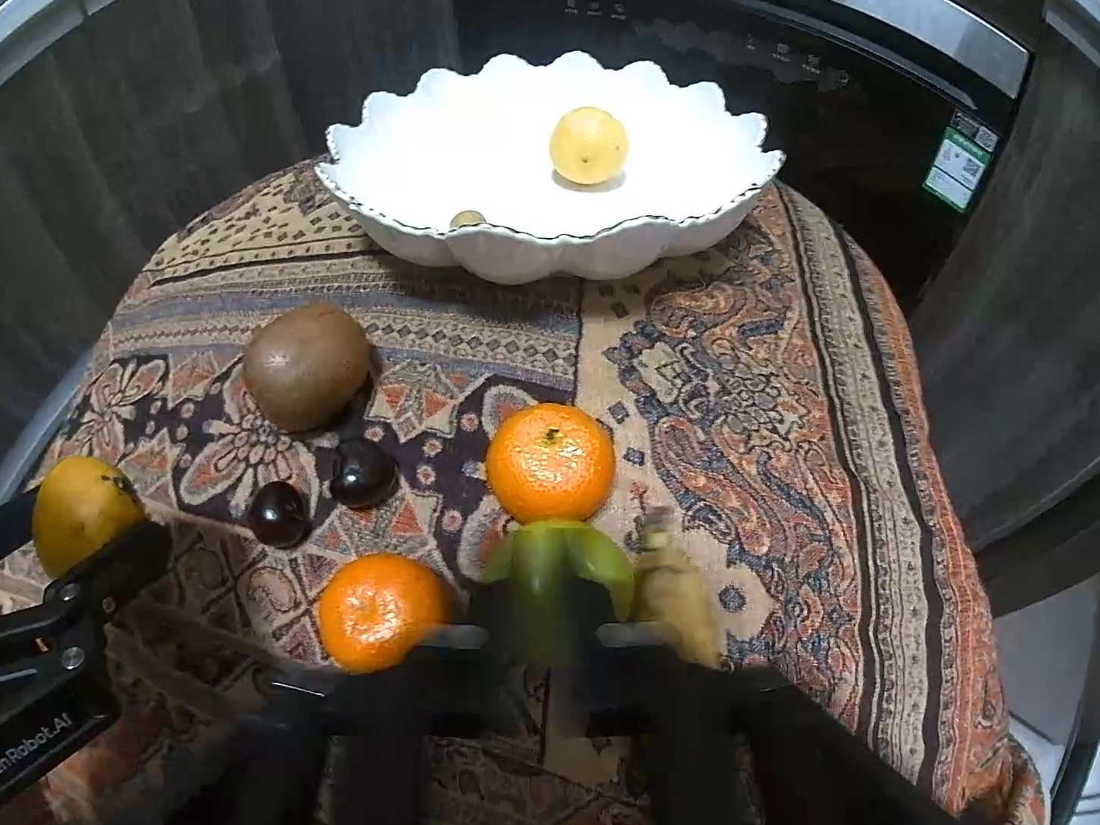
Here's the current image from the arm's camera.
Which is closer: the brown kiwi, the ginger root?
the ginger root
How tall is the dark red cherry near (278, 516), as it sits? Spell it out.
two centimetres
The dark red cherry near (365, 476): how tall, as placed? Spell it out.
two centimetres
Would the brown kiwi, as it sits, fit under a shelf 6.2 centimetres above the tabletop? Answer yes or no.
yes
